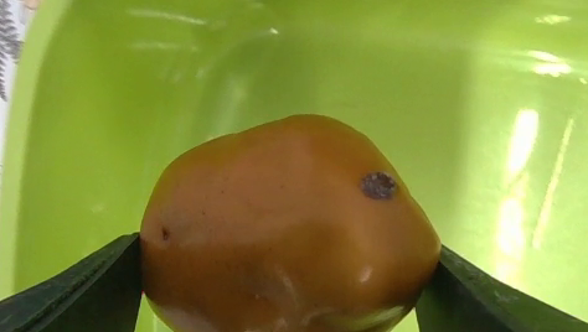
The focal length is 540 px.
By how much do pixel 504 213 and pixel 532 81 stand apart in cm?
5.2

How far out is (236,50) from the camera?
8.70 inches

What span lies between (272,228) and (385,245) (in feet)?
0.08

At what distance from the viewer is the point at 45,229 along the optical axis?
18.4cm

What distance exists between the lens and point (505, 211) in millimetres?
210

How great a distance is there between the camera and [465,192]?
0.21 m

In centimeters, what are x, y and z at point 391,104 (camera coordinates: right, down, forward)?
(3.9, -2.4, 21.3)

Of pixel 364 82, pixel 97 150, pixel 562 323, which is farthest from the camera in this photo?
pixel 364 82

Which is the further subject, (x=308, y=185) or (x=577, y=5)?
(x=577, y=5)

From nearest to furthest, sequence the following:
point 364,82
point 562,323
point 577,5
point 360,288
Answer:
point 562,323 → point 360,288 → point 577,5 → point 364,82

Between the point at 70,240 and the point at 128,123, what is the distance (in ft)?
0.16

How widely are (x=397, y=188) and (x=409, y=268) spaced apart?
17 millimetres

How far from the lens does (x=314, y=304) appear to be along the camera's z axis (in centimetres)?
11.0

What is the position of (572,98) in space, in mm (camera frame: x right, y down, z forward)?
(102, -25, 196)

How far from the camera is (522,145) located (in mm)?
203

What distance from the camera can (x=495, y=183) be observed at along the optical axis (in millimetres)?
209

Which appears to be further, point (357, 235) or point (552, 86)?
point (552, 86)

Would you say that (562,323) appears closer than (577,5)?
Yes

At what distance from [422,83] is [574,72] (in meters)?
0.05

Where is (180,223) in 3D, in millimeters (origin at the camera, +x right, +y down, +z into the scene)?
(-26, 13, 123)

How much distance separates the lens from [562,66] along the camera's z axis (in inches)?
7.61

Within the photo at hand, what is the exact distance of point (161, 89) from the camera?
21.1cm

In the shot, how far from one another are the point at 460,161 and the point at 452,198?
1.6cm
